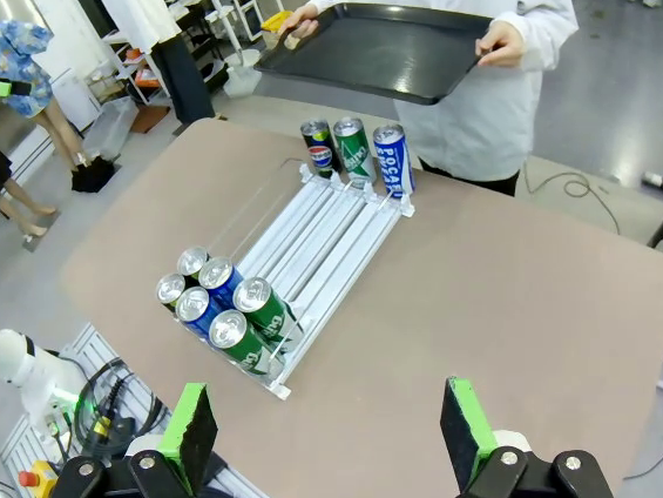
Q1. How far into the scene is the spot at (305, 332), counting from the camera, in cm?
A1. approximately 62.6 centimetres

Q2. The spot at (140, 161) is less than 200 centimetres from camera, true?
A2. no

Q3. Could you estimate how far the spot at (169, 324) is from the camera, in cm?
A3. approximately 72.2 centimetres

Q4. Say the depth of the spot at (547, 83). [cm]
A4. approximately 215.4 centimetres

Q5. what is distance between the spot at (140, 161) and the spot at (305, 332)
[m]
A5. approximately 2.638 metres

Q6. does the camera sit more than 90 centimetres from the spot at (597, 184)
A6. yes

